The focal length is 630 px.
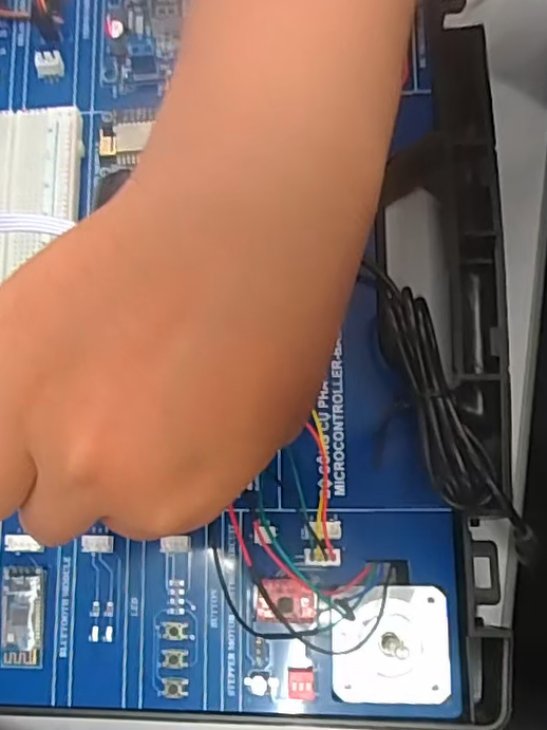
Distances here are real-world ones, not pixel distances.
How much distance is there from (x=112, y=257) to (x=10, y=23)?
22.0cm

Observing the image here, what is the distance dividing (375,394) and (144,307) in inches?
5.20

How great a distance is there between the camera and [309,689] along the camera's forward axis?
0.21 metres

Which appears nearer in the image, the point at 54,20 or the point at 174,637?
the point at 174,637

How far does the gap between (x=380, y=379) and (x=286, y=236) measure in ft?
0.40

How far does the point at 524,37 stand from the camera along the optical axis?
1.119 ft

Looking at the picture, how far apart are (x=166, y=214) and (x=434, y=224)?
20.3 centimetres

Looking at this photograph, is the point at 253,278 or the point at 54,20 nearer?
the point at 253,278

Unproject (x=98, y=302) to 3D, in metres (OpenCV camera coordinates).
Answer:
(-0.040, -0.014, 0.144)

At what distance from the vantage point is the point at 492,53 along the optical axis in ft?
1.12

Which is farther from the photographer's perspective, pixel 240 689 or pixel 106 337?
pixel 240 689

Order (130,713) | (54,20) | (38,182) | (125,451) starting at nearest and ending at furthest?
(125,451) → (130,713) → (38,182) → (54,20)

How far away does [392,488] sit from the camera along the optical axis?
9.61 inches

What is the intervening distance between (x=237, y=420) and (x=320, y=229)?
0.05m

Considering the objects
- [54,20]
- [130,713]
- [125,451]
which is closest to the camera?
[125,451]

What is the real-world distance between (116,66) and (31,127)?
48 mm

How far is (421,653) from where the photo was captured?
223 millimetres

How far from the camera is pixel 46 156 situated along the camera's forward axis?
27.3cm

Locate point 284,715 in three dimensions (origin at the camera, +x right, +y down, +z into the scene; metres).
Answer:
(0.004, 0.128, 0.216)

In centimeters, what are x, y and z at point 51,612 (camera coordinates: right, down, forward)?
(-8.6, 9.5, 22.6)

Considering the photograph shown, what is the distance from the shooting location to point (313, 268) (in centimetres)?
15.0

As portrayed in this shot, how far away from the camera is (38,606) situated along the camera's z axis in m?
0.22

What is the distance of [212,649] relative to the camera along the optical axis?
0.22m
